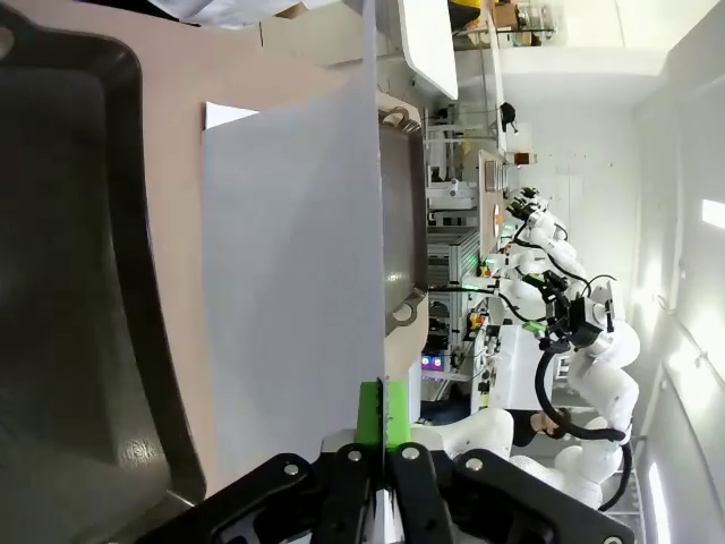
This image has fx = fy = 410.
Give the depth of the point at [161, 291] relative to the camera. Report lengths in metres. Reply in plain English. Close to 0.312m.
Can you estimate how far the point at [161, 291] is from the tray near [69, 283] (metres)? Reply in plain English. Close to 0.089m.
Find the depth of the point at [58, 299]. Report lengths in metres. Reply in plain English. About 0.222m.
How far back from the point at [178, 449] is the point at [560, 155] along the optical axis (metres)? Reply in plain English. By about 4.100m.
